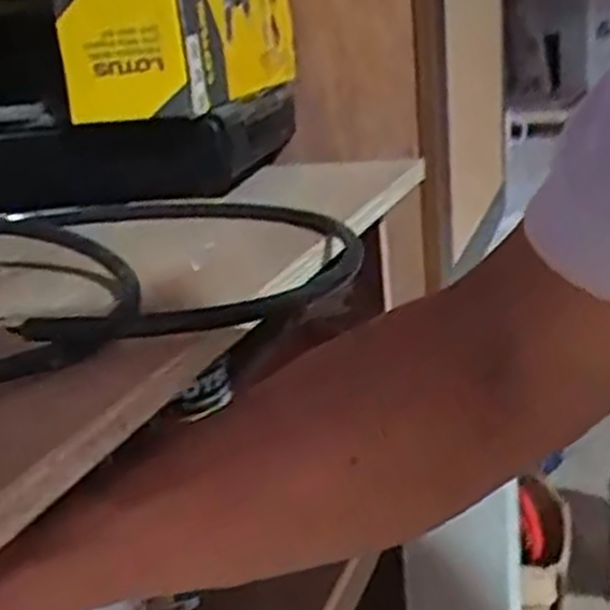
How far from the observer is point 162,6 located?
2.688ft

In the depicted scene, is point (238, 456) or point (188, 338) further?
point (188, 338)

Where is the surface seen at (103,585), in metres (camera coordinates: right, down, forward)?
(-0.080, 0.112, 0.336)

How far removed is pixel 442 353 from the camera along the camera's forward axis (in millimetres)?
362

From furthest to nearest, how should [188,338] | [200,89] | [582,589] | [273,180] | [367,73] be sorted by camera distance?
[582,589]
[367,73]
[273,180]
[200,89]
[188,338]

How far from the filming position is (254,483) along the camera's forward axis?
0.344 metres

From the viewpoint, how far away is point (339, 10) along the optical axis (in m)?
0.909

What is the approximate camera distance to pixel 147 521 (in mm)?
334

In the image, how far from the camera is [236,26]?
2.404 feet

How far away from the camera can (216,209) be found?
66.2cm

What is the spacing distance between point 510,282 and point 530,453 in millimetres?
75

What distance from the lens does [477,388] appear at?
359 millimetres

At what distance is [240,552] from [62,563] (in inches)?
2.79

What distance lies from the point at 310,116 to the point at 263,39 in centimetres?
13.5

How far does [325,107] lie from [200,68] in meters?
0.293

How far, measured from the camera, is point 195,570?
0.349 meters

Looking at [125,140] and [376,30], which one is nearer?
[125,140]

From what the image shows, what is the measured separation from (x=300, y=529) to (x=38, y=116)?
0.512 metres

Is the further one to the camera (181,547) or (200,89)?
(200,89)

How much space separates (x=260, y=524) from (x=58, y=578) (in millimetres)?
82

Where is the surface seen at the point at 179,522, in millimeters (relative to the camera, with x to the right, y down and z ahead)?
(-50, 87, 337)

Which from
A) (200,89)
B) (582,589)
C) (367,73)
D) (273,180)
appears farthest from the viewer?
(582,589)

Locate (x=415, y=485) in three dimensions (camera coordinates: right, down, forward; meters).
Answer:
(0.047, 0.077, 0.363)
